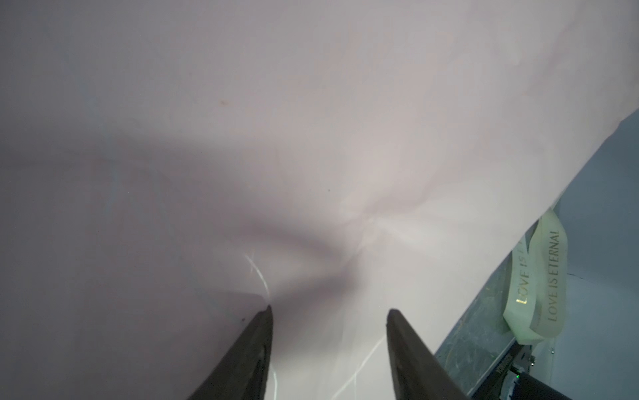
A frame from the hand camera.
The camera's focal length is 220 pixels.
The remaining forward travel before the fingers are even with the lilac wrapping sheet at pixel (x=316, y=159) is 0.03 m.
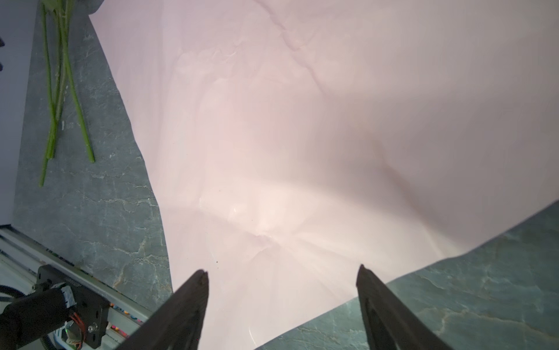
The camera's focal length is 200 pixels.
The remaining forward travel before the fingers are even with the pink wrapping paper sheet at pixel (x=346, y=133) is 0.13 m.
